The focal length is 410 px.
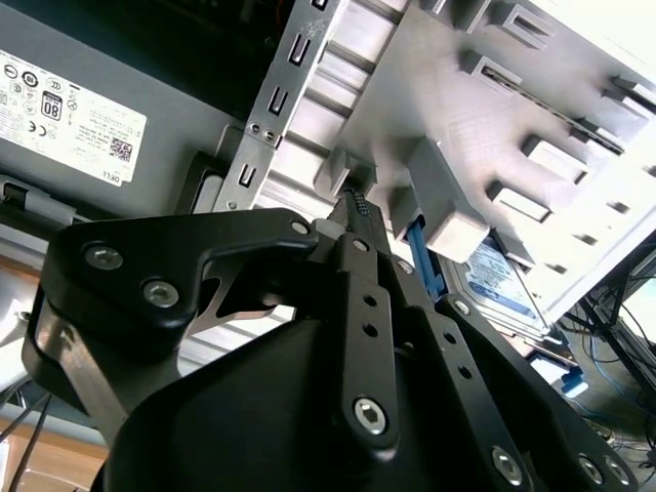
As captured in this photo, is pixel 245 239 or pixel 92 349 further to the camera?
pixel 245 239

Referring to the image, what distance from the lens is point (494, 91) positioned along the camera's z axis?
0.316 metres

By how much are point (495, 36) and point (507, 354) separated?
27.5 cm

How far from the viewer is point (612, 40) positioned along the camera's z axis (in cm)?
29.8

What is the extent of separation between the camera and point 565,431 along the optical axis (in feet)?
0.269

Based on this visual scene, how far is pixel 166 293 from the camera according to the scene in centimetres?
7.4

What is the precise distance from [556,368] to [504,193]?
153mm

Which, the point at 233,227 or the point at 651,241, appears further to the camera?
the point at 651,241

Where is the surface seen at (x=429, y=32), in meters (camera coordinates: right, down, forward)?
(0.076, -0.156, 0.297)

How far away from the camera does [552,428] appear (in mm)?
82

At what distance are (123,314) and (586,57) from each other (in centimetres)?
36.0

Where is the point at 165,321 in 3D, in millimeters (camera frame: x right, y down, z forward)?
(-28, 13, 69)

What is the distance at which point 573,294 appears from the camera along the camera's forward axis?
1.401 ft

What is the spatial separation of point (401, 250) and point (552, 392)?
1.022ft

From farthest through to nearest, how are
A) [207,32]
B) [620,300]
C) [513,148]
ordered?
[620,300] → [513,148] → [207,32]

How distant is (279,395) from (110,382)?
28 mm

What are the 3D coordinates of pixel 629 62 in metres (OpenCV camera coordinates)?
(0.228, -0.137, 0.302)

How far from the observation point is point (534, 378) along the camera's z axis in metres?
0.097

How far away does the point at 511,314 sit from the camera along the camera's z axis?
0.897ft

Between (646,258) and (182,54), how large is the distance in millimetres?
1280

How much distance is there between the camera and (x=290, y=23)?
15.3cm

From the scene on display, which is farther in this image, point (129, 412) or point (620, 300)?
point (620, 300)

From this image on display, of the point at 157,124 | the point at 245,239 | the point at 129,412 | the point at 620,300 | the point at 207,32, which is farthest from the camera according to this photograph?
the point at 620,300
